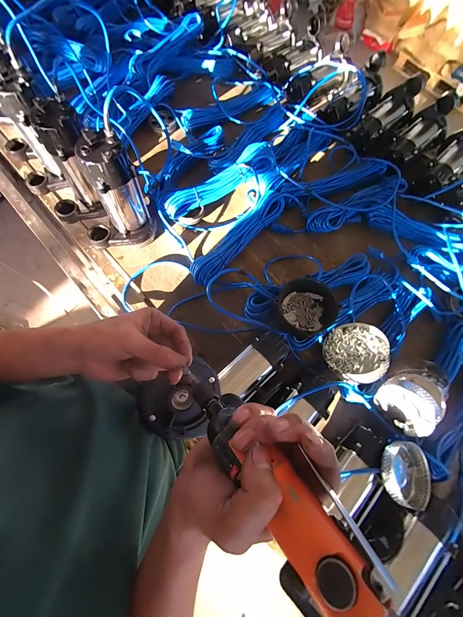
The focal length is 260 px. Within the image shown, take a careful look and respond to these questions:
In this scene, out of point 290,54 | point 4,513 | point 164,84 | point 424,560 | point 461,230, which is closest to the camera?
point 4,513

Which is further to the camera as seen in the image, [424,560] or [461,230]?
[461,230]

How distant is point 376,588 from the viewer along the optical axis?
0.131 metres

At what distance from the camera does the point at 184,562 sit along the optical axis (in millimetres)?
198

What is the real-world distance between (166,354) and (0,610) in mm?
197

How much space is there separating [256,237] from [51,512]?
685mm

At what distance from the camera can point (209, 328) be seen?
2.138 feet

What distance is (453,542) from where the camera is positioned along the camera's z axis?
464mm

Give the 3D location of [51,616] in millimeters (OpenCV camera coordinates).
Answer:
(-121, 208, 178)

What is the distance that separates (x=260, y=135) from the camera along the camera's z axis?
88.5 cm

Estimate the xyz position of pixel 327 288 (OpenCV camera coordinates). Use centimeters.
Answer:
(21.2, -4.4, 58.6)

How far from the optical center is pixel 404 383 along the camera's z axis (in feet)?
1.710

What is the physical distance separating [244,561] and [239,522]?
4.896 ft

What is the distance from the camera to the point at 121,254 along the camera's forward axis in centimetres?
72.3

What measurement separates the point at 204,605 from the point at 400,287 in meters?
1.535

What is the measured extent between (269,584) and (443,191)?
5.480 ft

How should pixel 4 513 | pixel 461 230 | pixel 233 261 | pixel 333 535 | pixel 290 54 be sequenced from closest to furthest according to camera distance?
pixel 333 535, pixel 4 513, pixel 233 261, pixel 461 230, pixel 290 54

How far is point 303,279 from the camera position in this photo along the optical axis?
59.7 centimetres

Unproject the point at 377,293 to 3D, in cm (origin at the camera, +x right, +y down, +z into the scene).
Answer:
(37.2, -3.8, 67.2)

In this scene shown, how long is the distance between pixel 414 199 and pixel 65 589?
1039 millimetres

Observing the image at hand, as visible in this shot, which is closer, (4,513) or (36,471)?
(4,513)

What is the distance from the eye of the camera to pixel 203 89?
3.502ft

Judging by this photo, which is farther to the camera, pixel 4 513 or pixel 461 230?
pixel 461 230
